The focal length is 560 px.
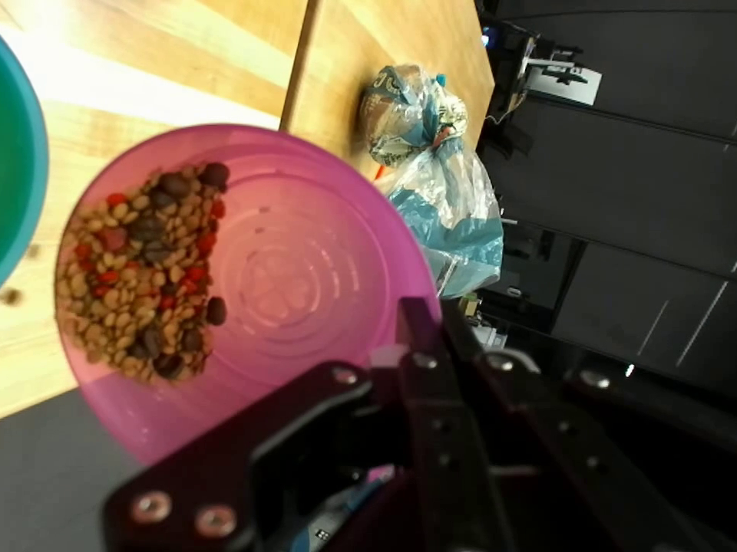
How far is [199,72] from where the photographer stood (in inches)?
14.42

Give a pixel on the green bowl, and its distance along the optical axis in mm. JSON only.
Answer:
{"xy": [11, 229], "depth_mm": 207}

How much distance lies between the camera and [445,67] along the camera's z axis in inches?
42.23

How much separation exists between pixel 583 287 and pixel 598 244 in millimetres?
429

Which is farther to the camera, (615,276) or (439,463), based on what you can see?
(615,276)

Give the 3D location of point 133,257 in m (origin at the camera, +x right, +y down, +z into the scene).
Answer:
(-0.073, -0.006, 0.169)

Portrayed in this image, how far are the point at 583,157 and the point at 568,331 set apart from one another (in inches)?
64.41

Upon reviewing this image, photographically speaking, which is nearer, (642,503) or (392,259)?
(642,503)

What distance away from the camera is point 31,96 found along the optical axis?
7.56 inches

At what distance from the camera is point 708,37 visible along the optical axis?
14.571ft

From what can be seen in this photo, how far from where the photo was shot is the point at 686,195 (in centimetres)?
486.0

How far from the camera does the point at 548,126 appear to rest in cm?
509.8

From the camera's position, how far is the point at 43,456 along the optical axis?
57.99 inches

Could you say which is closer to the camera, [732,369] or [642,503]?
[642,503]

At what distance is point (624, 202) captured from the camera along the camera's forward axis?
16.536 ft

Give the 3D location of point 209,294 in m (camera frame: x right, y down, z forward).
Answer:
(-0.052, 0.006, 0.183)

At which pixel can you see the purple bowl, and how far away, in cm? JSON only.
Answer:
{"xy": [313, 229], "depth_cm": 18.6}

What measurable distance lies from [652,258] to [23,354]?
5503 mm

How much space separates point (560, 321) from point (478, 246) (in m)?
5.24
